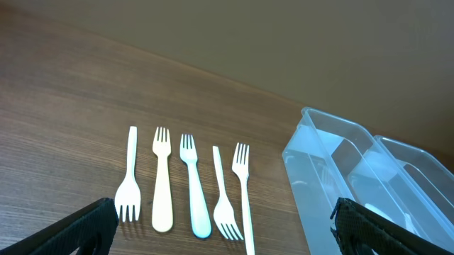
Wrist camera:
<question>Should the TCP slide left or right to align with the white plastic fork @ (128, 191)?</question>
<answer>left</answer>
<question>Estimate the gripper-frame move that brings the fingertips to the white utensil handle @ (161, 212). Use m.</question>
<answer>0.073 meters to the left; 0.124 meters down; 0.116 meters forward</answer>
<question>What distance is the white plastic fork @ (128, 191) from the camera at, in m?</question>
<answer>0.259 meters</answer>
